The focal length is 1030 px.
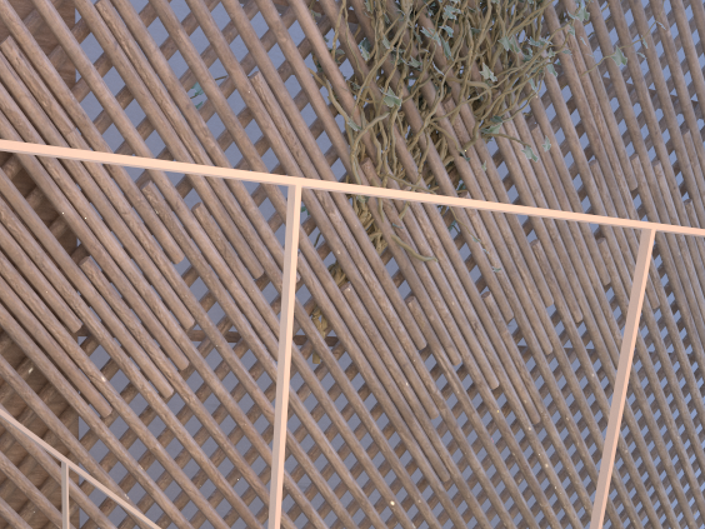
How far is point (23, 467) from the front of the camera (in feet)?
8.32

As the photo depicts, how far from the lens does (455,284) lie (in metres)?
3.35

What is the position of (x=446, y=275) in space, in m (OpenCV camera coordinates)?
(0.27, 0.04, 3.34)

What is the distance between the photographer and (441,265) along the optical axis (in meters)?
3.33

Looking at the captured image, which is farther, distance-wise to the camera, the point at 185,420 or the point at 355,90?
the point at 355,90

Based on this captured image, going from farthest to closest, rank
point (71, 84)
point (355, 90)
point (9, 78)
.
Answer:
point (355, 90), point (71, 84), point (9, 78)

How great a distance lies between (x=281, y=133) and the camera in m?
2.97

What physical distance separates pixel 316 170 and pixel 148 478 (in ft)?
2.98

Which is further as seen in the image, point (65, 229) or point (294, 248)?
point (65, 229)

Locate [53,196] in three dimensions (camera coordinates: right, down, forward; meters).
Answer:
(-0.67, -0.15, 2.56)

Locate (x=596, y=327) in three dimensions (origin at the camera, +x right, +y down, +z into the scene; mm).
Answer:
(810, 208, 3767)

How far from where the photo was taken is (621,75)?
12.3 feet

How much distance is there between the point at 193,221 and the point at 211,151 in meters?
0.16

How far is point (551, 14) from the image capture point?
140 inches

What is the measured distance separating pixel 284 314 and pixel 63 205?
1.39 m

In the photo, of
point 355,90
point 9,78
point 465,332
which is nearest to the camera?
point 9,78

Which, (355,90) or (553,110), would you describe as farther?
(553,110)

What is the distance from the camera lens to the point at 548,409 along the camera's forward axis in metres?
3.75

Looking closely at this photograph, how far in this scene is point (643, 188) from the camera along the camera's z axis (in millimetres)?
3865

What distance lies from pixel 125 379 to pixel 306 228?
57.6 inches

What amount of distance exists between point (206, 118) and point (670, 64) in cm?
170

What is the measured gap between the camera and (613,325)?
3.82m

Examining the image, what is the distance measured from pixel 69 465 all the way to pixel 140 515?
184 mm
